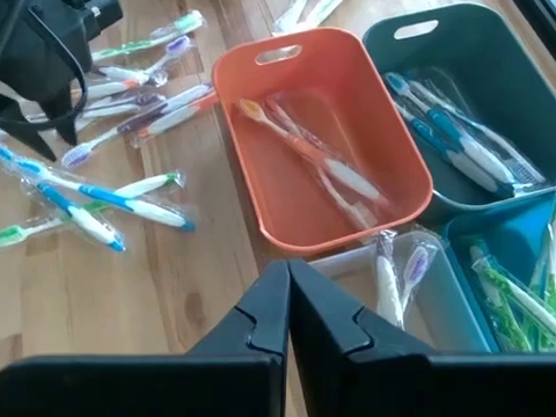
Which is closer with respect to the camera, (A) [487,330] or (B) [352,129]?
(A) [487,330]

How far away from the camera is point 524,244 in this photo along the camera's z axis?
37.1 cm

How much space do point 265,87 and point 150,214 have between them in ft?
0.586

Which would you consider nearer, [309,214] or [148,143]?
[309,214]

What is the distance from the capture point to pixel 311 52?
0.380 meters

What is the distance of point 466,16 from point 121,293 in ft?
1.427

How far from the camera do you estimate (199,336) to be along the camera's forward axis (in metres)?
0.332

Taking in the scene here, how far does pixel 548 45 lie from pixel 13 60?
21.84 inches

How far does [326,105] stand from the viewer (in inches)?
16.37

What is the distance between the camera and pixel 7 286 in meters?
0.336

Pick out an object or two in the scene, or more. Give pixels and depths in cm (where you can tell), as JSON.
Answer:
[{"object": "teal bin", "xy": [469, 81], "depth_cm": 42.2}, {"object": "dark grey bin", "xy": [481, 104], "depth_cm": 41.4}, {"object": "clear bin", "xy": [401, 289]}, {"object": "orange bin", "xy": [324, 138], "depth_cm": 40.1}]

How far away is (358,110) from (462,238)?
15.8cm

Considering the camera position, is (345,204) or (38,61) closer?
(38,61)

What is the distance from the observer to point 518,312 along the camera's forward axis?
31.7cm

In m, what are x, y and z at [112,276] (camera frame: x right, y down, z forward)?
(-0.156, 0.064, 0.345)

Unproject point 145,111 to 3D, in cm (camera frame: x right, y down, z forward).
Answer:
(-14.4, -10.5, 39.9)

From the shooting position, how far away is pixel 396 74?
1.389ft

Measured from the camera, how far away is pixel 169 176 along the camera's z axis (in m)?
0.381
